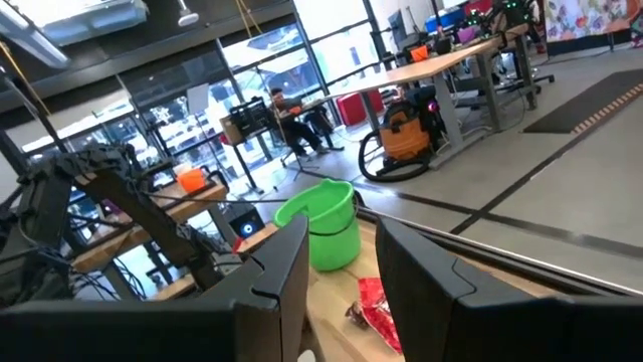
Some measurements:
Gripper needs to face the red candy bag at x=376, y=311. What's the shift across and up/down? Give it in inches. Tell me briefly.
Roughly 2.7 inches right and 11.1 inches down.
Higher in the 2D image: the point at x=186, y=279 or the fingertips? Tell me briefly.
The fingertips are higher in the 2D image.
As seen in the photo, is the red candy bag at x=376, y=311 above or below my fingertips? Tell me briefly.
The red candy bag at x=376, y=311 appears below the fingertips in the photo.
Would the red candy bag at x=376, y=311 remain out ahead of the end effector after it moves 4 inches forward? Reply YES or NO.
YES
